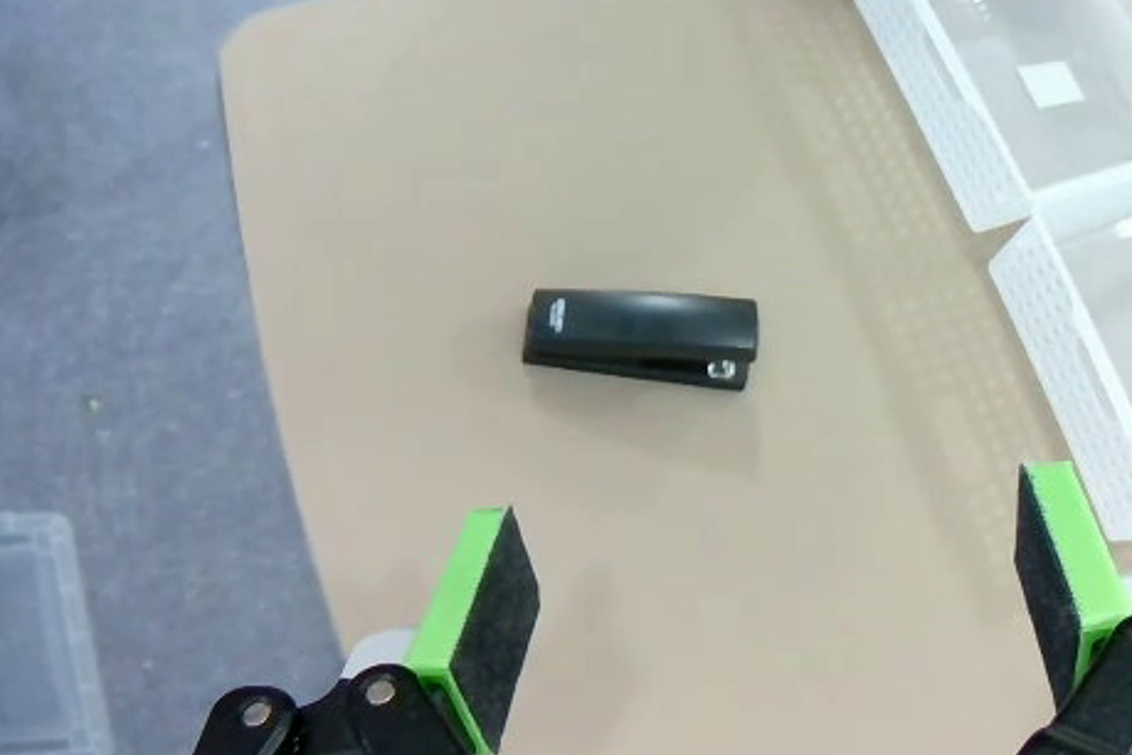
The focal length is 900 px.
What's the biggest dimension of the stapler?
11.3cm
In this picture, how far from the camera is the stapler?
42.7cm
